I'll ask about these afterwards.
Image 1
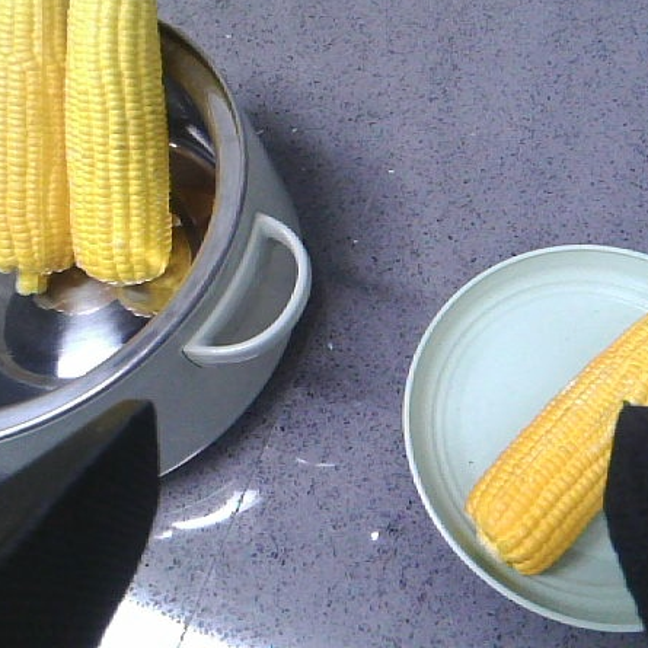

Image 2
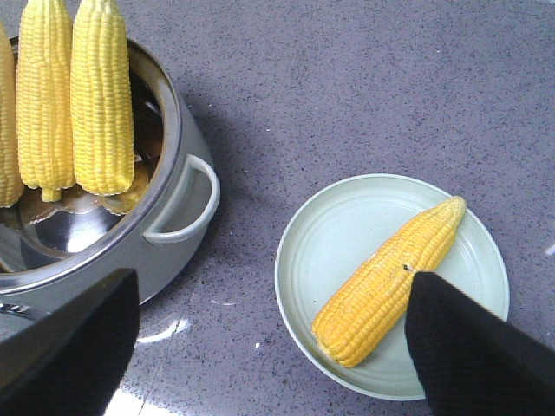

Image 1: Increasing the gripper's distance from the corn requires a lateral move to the left.
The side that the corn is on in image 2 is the right.
